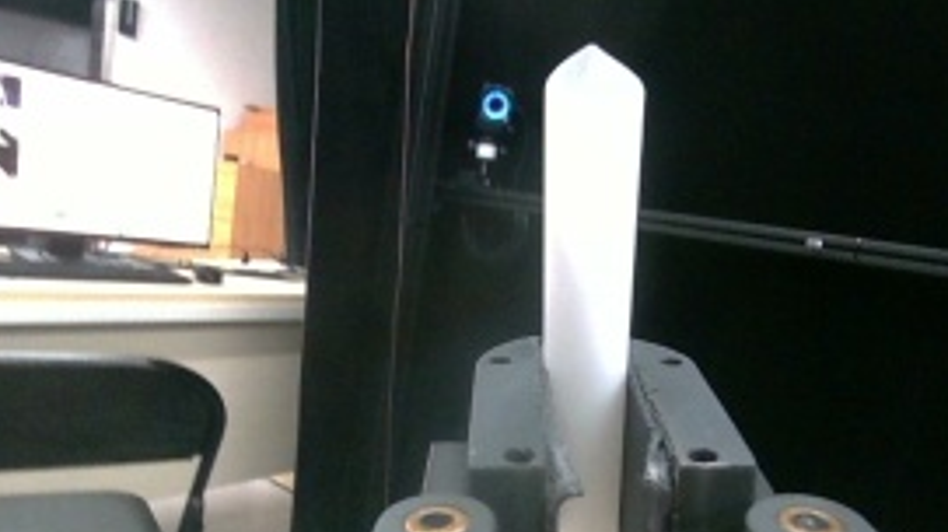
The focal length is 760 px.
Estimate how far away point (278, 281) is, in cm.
208.6
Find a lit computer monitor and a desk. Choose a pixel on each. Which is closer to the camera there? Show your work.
Lit computer monitor: pixel (75, 155), depth ≈ 170.7 cm
Desk: pixel (29, 295), depth ≈ 144.3 cm
Compare the depths: 144.3 < 170.7
Closer to the camera: desk
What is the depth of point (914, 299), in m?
1.193
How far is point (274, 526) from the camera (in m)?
2.140
